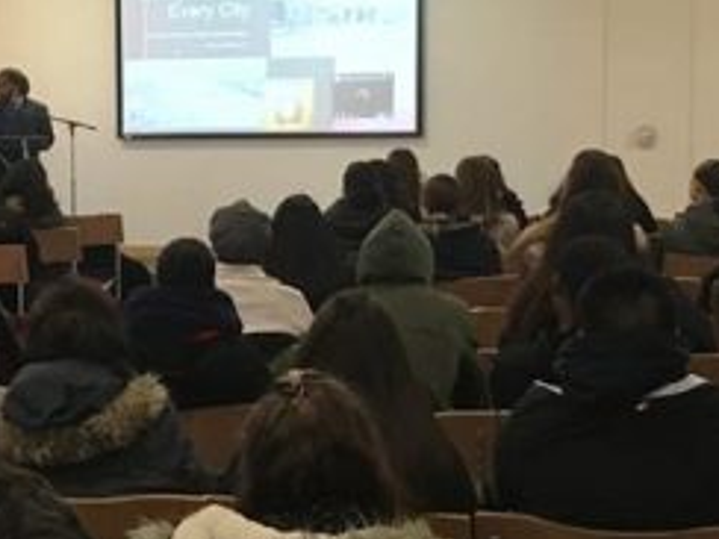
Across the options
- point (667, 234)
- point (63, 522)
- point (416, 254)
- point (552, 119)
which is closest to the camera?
point (63, 522)

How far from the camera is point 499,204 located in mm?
9718

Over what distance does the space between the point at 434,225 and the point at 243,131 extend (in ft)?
29.6

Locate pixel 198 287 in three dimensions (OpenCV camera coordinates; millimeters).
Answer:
(-438, 47, 5354)

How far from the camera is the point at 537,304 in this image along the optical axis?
19.1 feet

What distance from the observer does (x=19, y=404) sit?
13.7ft

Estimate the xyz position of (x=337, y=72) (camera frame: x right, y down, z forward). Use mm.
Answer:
(-204, -1728, 17434)

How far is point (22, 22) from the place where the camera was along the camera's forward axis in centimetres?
1804

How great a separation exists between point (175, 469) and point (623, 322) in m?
1.00

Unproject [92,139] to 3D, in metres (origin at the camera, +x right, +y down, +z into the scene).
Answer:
(-2.44, -1.19, 17.91)

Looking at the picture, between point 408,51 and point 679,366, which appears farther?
point 408,51

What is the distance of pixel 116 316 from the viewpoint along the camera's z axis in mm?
4363

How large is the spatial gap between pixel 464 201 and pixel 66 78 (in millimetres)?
9479

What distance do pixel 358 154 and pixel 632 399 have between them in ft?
45.3

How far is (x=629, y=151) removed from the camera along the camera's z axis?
17215mm

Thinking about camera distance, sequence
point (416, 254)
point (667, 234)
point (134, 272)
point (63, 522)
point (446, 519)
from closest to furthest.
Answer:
point (63, 522)
point (446, 519)
point (416, 254)
point (667, 234)
point (134, 272)

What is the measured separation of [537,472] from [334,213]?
517 centimetres

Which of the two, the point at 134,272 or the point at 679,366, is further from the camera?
the point at 134,272

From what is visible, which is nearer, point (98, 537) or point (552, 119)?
point (98, 537)

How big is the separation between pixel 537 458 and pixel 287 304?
300 cm

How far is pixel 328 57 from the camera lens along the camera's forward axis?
17417 mm

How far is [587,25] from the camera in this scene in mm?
17286

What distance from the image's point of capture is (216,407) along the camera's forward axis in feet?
16.9
